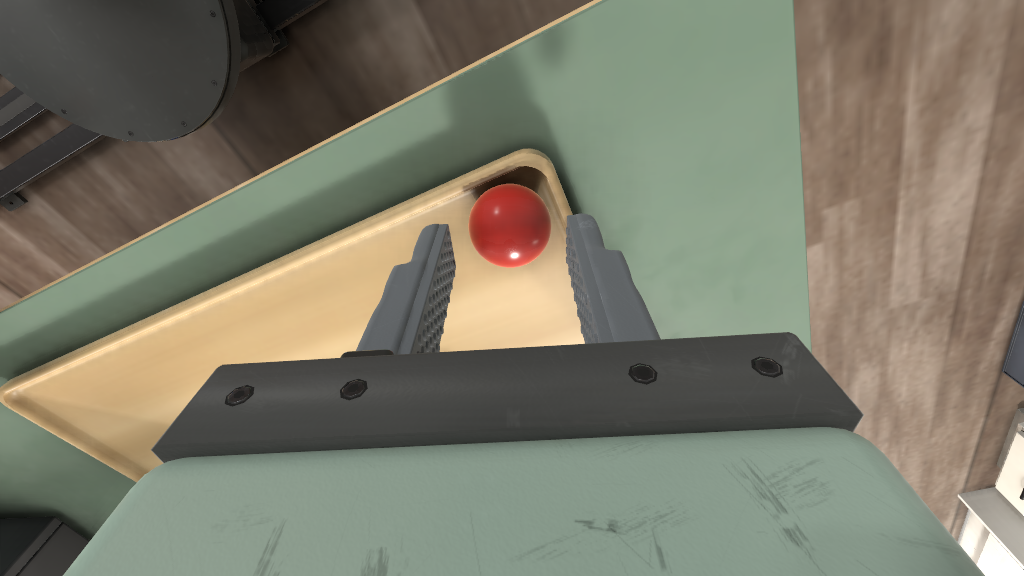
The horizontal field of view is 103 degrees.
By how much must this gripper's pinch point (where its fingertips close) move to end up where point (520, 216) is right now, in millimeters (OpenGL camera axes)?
(4, 9, 5)

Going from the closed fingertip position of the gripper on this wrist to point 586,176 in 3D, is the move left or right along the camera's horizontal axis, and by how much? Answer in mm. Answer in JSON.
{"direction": "right", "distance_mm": 34}

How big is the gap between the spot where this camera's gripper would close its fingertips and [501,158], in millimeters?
38

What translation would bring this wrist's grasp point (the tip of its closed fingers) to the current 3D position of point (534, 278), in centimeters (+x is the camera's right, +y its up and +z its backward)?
(1.2, -1.3, -4.6)

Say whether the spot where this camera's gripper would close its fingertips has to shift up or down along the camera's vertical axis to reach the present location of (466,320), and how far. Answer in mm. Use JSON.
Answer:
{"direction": "down", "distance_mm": 36}

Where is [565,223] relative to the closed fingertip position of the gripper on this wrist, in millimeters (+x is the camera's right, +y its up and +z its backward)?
(25, 11, -22)

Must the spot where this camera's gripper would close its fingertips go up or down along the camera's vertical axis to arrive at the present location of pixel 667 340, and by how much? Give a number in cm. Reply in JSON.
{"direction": "down", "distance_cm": 2.8}

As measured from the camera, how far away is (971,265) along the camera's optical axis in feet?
3.764

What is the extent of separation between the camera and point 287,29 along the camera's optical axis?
0.831 m

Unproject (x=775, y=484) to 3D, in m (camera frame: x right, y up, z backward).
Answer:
(0.034, -0.025, -0.053)

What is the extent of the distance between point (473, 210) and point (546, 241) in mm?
32

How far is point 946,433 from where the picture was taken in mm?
1571

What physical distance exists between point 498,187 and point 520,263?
0.032 metres

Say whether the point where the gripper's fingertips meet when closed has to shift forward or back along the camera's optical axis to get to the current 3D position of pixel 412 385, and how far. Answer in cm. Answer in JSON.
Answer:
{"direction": "back", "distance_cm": 9.0}

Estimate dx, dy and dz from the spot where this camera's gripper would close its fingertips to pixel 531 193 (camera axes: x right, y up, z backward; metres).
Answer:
(0.009, 0.020, -0.003)

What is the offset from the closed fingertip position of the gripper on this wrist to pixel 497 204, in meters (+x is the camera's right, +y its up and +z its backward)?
(-0.005, 0.014, 0.004)

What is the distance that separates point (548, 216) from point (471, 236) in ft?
0.106

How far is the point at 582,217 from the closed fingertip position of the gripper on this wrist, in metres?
0.030

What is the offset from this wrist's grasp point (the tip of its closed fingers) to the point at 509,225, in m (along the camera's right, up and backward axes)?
(0.000, 0.006, 0.005)

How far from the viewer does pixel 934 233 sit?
1091 millimetres
